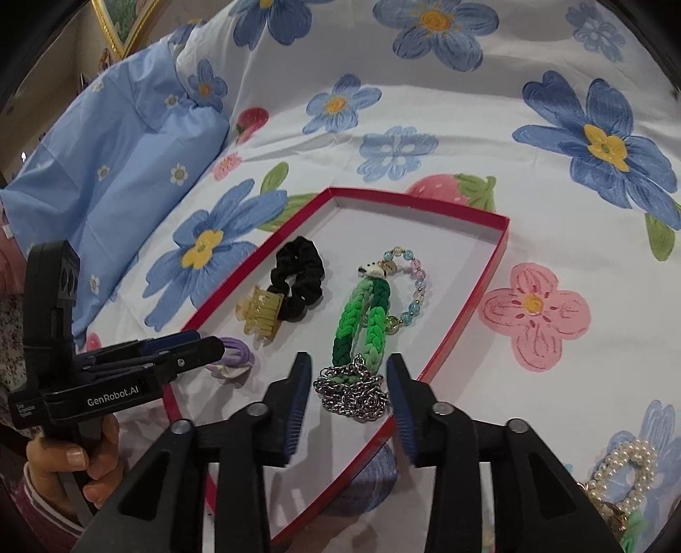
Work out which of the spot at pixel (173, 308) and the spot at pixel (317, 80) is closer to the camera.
The spot at pixel (173, 308)

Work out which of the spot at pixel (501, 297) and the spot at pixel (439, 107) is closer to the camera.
The spot at pixel (501, 297)

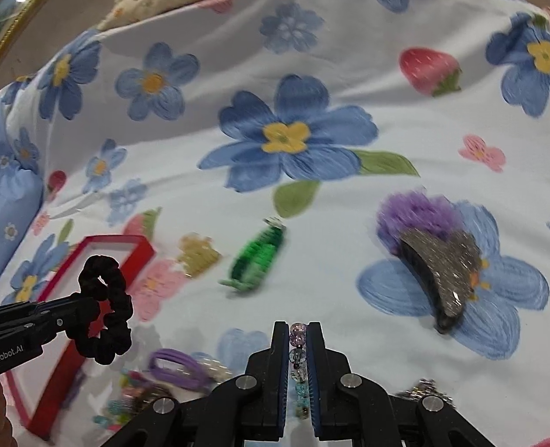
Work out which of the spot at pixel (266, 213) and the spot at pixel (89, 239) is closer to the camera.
The spot at pixel (266, 213)

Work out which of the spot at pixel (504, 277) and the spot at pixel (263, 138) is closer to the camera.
The spot at pixel (504, 277)

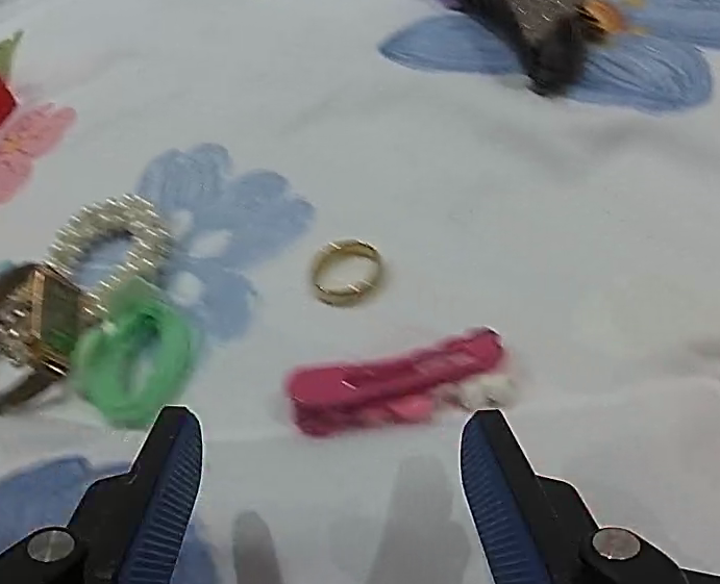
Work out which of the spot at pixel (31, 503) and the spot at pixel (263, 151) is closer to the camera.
The spot at pixel (31, 503)

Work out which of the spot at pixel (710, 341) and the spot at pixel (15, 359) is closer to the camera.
The spot at pixel (710, 341)

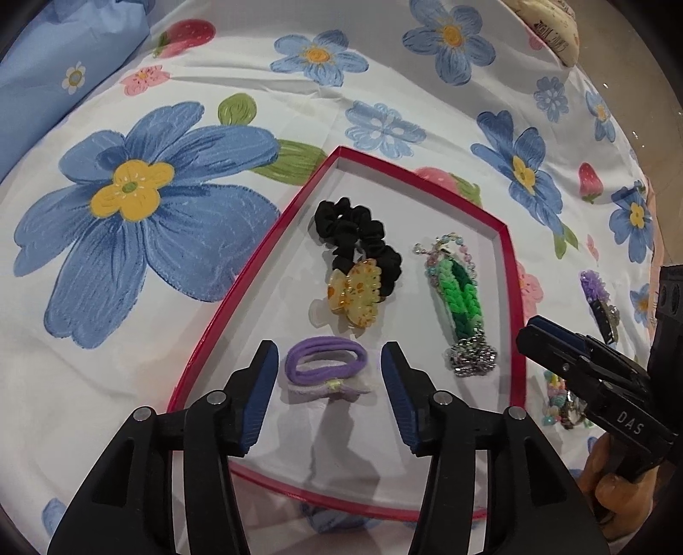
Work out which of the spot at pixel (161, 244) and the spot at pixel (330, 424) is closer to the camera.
The spot at pixel (330, 424)

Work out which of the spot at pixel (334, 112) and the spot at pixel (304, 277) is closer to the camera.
The spot at pixel (304, 277)

